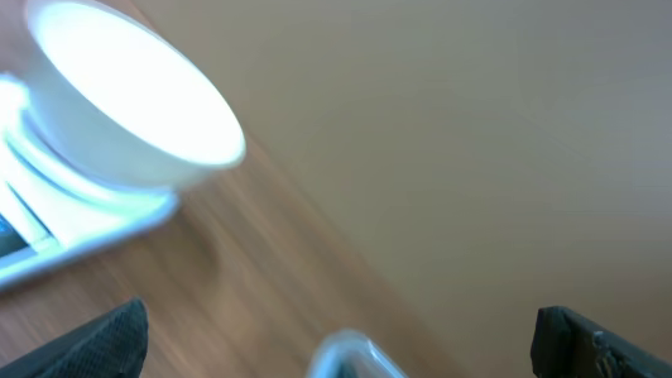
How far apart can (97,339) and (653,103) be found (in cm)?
64.7

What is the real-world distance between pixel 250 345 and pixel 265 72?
428mm

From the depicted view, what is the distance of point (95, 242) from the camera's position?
286 millimetres

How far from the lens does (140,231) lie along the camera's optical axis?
34.9 centimetres

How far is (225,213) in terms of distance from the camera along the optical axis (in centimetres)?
46.3

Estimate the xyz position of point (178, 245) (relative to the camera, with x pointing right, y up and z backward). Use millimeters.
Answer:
(-140, -51, -372)

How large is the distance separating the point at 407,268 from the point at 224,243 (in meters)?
0.320

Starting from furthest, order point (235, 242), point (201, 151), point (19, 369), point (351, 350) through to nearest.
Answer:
point (235, 242) > point (201, 151) > point (351, 350) > point (19, 369)

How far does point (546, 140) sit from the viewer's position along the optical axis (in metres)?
0.554

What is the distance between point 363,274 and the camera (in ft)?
2.009

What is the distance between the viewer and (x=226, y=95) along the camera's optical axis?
2.185 feet

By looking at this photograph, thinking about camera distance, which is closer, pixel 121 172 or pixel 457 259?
pixel 121 172

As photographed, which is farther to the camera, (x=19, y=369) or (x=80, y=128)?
(x=80, y=128)

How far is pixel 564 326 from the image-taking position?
0.284 ft

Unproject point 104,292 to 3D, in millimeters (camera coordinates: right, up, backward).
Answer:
(-160, -72, -289)

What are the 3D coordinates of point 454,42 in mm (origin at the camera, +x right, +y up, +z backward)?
(166, 205, -561)

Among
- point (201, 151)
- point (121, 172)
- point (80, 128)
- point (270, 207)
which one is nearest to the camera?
point (80, 128)

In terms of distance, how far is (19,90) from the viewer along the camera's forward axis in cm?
31.2

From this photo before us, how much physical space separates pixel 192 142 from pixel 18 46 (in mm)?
195

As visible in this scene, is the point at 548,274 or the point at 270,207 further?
the point at 548,274

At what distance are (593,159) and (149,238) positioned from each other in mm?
549

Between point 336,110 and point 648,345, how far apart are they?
0.561 m

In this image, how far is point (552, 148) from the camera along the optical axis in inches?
21.82
